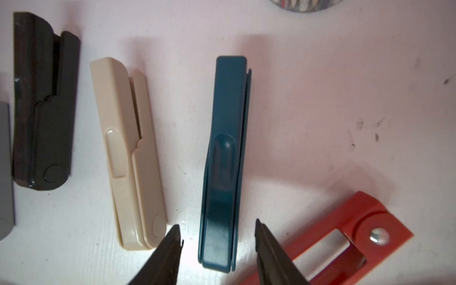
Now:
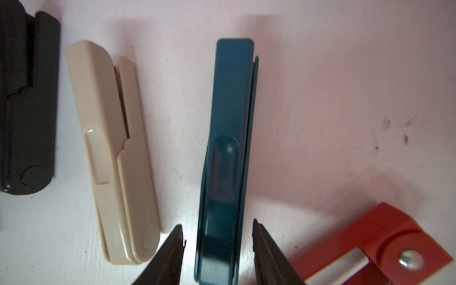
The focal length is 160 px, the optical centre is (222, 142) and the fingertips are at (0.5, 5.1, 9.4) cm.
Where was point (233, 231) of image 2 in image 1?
[231, 216]
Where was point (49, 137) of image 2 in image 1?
[68, 139]
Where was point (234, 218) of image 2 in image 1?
[232, 205]
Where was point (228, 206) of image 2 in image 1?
[227, 193]
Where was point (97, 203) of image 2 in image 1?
[113, 194]
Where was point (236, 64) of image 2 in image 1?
[233, 76]
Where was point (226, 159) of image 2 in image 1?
[225, 153]
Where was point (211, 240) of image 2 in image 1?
[212, 224]
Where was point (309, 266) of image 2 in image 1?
[298, 248]
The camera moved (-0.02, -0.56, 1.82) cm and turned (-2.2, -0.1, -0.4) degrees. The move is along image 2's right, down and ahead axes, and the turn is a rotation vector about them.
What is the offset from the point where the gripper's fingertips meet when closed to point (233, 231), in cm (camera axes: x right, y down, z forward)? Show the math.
Match in image 1: (231, 216)
Lens distortion: small
Without the rotation = (231, 216) rotated by (2.2, 0.1, 0.4) degrees = (231, 209)
Disparity in y = 209 − 231 = -22 px
Pixels from centre = 209 − 142 = 67 px
Depth = (focal length × move down − pixels from centre × move ahead) / disparity = (160 × (-0.56) − 67 × 1.82) / (-22) = (-89.6 − 121.94) / (-22) = -211.54 / (-22) = 9.6 cm
Right of the camera ≈ 0.7 cm
Down from the camera ≈ 5.0 cm
Offset = (right, down, depth) − fingertips = (0.7, 5.0, 9.6) − (0.5, 5.1, 9.4) = (0.2, -0.1, 0.2) cm
Would the fingertips close on that exact spot? yes
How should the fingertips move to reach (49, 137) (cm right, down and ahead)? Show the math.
Match in image 1: (68, 139)
Lens distortion: small
Without the rotation = (68, 139) rotated by (2.2, 0.1, 0.4) degrees = (68, 132)
Disparity in x = 68 − 49 = 19 px
Pixels from centre = 68 − 222 = -154 px
Depth = (focal length × move right − pixels from centre × move ahead) / disparity = (160 × (-0.02) − (-154) × 1.82) / 19 = (-3.2 − (-280.28)) / 19 = 277.08 / 19 = 14.6 cm
Right of the camera = (x − centre x) × depth / focal length = (49 − 222) × 14.6 / 160 = -15.8 cm
Down from the camera = (y − centre y) × depth / focal length = (137 − 142) × 14.6 / 160 = -0.5 cm
Offset = (right, down, depth) − fingertips = (-15.8, -0.5, 14.6) − (0.5, 5.1, 9.4) = (-16.3, -5.6, 5.2) cm
Would the fingertips close on that exact spot? no
